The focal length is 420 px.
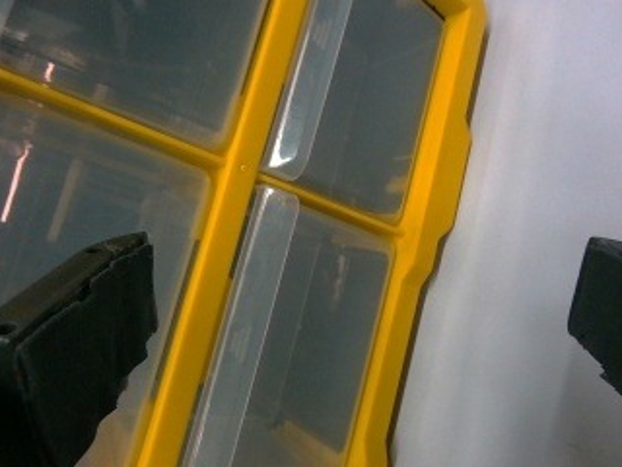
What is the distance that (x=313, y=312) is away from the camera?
0.600ft

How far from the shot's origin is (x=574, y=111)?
6.94 inches

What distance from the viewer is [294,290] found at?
0.576ft

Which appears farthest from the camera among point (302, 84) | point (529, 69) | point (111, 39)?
point (529, 69)

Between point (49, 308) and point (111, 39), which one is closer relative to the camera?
point (49, 308)

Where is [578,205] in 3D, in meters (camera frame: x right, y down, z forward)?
(0.107, -0.011, 0.165)

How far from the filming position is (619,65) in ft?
0.545

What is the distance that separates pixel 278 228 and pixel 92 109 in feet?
0.237

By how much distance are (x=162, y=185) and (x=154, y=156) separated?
10mm

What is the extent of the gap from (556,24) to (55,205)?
222mm

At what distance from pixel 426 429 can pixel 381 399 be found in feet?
0.079

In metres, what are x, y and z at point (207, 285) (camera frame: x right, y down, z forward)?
(-0.037, 0.018, 0.153)

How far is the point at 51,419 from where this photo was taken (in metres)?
0.061

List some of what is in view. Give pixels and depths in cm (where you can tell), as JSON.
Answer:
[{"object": "clear drawer handle", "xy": [241, 331]}, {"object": "yellow divider", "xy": [416, 253], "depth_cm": 19.9}]

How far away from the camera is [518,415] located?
0.163 metres

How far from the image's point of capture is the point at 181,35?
14.7cm

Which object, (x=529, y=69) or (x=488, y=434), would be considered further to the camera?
(x=529, y=69)

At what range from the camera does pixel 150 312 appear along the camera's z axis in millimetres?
88
